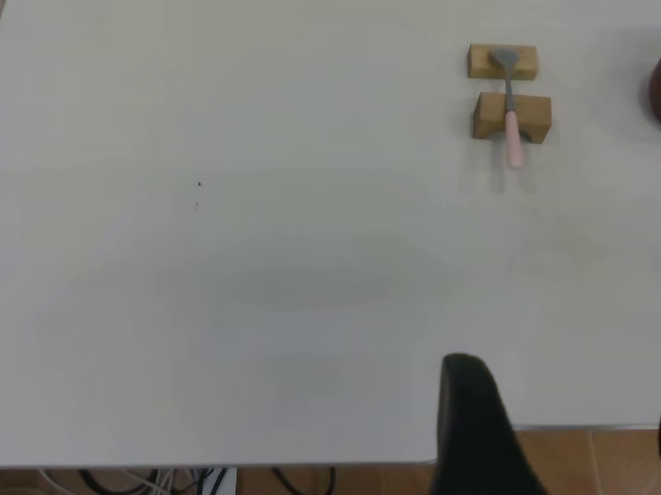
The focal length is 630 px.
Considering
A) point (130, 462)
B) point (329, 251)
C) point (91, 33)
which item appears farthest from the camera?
point (91, 33)

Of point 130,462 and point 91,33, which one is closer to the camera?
point 130,462

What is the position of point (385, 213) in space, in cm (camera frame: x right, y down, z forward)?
(4.2, -3.6, 54.4)

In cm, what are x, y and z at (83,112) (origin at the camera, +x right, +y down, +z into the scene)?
(-23.7, -13.3, 59.5)

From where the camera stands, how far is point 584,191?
55.2 centimetres

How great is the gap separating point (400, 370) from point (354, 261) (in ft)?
0.324

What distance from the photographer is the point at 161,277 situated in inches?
20.46

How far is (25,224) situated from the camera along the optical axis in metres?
0.544

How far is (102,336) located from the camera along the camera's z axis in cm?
49.8

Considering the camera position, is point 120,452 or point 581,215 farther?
point 581,215

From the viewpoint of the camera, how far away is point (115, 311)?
50.7 centimetres

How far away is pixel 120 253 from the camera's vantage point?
0.530m

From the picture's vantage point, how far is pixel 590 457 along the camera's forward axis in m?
1.408

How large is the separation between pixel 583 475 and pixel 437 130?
1.096 metres

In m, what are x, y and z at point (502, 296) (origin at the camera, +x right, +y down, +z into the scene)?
(0.132, 0.033, 0.509)

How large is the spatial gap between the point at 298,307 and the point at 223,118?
0.205 m

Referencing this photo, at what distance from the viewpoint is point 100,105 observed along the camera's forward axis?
599mm

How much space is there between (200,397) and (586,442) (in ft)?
3.915

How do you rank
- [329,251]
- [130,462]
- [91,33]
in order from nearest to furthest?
[130,462] → [329,251] → [91,33]

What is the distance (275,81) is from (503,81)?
219mm

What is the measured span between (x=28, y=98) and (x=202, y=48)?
0.170 metres

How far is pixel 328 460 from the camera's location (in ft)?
1.491

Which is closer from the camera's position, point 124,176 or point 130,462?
point 130,462
